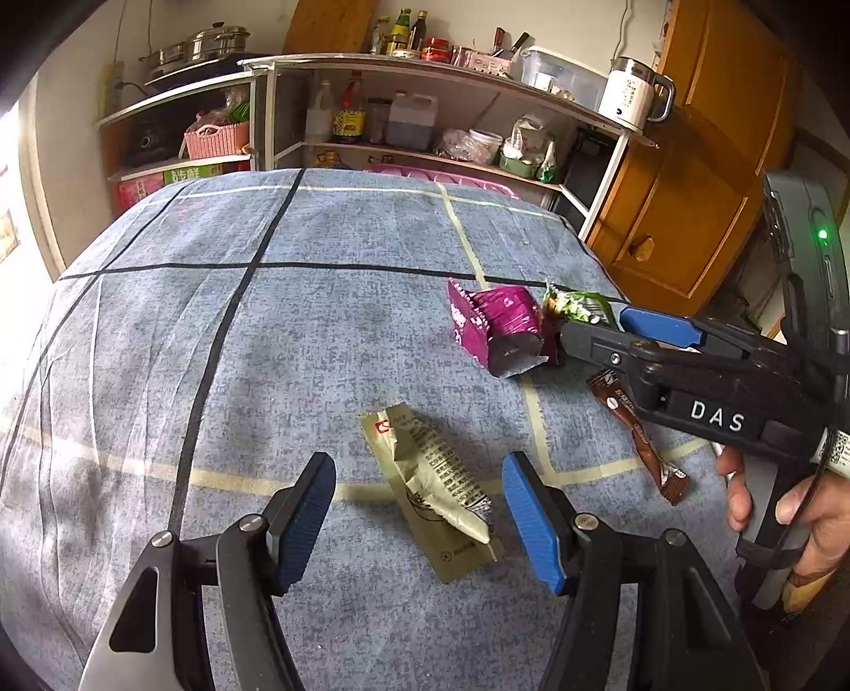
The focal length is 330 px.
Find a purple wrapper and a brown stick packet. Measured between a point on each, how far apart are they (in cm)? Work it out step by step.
Purple wrapper: pixel (497, 325), depth: about 16.0 cm
Brown stick packet: pixel (671, 481), depth: about 14.4 cm
Gap in the image plane: about 14.1 cm
Depth gap = 16.0 - 14.4 = 1.6 cm
Straight-line distance = sqrt(gap in the image plane^2 + depth gap^2) = sqrt(14.1^2 + 1.6^2) = 14.2 cm
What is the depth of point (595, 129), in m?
0.890
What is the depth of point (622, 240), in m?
1.012
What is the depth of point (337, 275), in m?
0.210
